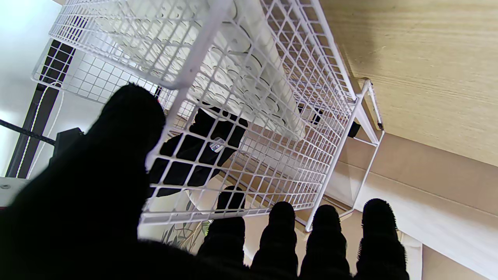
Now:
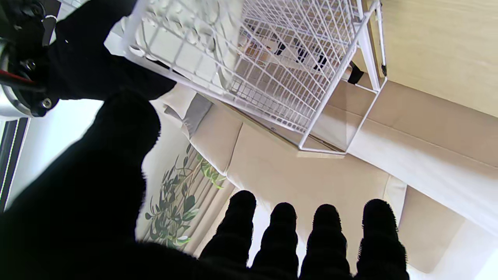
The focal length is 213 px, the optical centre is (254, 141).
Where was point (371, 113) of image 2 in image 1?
[374, 166]
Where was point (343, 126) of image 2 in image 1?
[347, 179]
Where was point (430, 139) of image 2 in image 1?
[439, 193]
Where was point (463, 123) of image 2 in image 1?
[469, 175]
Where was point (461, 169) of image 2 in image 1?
[476, 225]
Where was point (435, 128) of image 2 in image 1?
[441, 181]
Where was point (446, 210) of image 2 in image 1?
[469, 270]
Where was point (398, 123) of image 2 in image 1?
[403, 177]
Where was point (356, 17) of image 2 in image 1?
[350, 98]
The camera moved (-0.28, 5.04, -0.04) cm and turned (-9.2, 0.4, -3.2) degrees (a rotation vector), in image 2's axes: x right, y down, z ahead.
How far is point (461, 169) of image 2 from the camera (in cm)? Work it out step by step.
Match in image 1: (476, 225)
Lens distortion: too large to triangulate
Depth by eye ≈ 34.9 cm
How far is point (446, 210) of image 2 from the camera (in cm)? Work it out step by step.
Match in image 1: (469, 270)
Lens distortion: too large to triangulate
Depth by eye ≈ 37.2 cm
